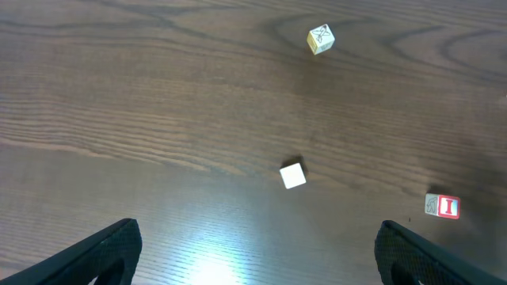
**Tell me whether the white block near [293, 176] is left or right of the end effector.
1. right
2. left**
1

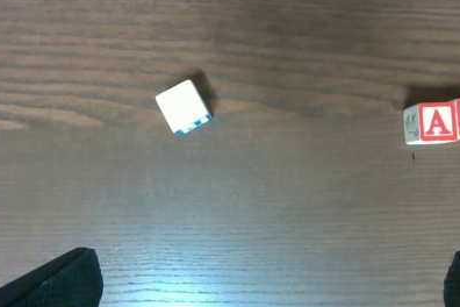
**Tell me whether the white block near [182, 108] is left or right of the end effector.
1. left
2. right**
1

